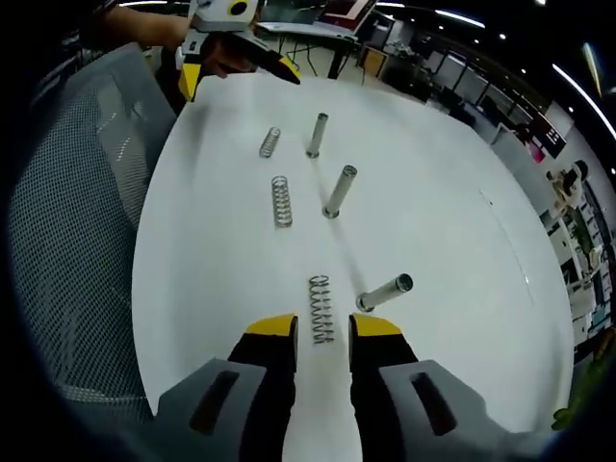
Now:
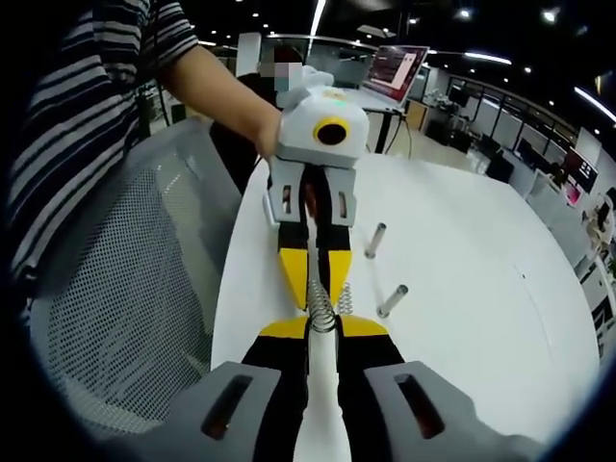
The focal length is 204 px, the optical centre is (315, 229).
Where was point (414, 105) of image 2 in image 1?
[373, 52]
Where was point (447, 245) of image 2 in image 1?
[404, 158]
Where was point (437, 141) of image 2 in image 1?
[395, 88]
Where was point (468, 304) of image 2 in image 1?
[434, 216]
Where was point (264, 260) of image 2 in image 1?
[197, 172]
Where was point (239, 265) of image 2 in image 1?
[170, 181]
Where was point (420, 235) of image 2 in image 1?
[373, 145]
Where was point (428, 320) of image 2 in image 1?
[391, 226]
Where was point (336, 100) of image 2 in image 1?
out of view
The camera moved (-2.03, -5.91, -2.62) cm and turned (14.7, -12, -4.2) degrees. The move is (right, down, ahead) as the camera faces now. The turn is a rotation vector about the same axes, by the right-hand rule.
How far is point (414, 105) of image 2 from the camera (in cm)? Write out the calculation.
Same point in image 1: (373, 52)
Lens distortion: too large to triangulate
Depth ≈ 361.9 cm
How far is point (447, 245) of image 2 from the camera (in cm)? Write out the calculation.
Same point in image 1: (404, 158)
Lens distortion: too large to triangulate
Depth ≈ 31.9 cm
